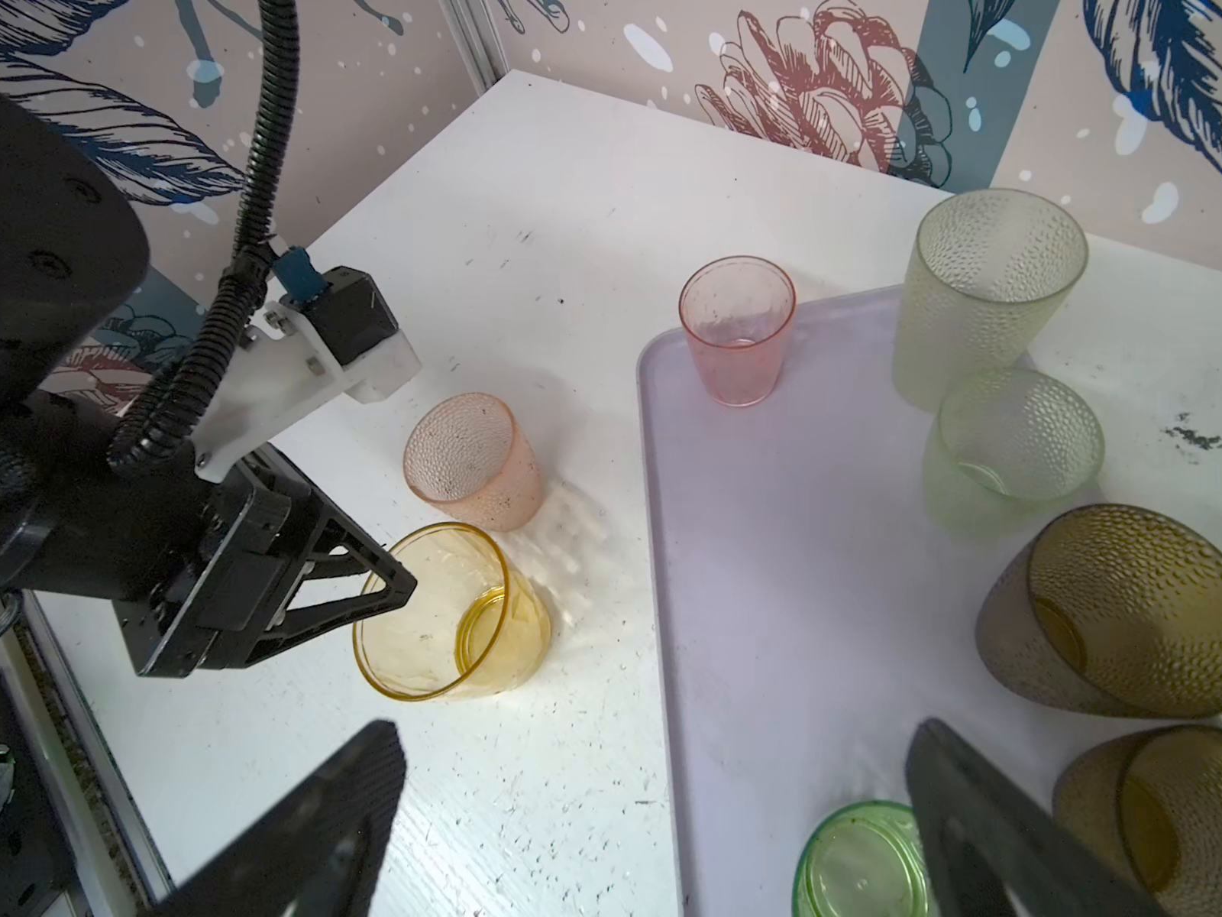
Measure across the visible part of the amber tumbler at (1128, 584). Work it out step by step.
True size: about 8.0 cm
Edge pixels: (1111, 715), (1139, 507)
Apparent size = sqrt((1139 - 1111)^2 + (715 - 507)^2) = 210 px
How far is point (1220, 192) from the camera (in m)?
0.355
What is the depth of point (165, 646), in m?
0.171
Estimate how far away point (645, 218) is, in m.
0.500
